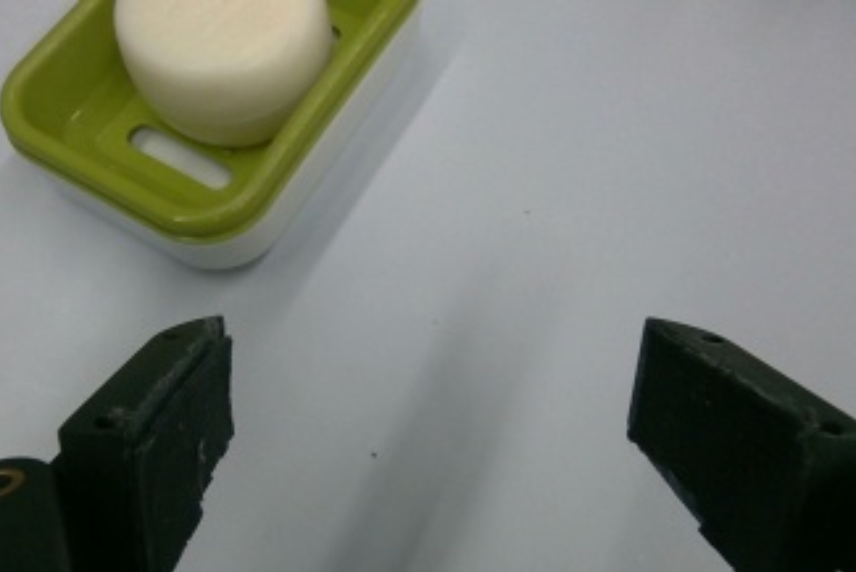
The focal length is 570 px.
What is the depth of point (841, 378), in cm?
18.0
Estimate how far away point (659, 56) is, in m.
0.22
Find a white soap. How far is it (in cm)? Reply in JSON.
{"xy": [222, 59], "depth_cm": 16.7}
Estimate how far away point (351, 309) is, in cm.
19.0
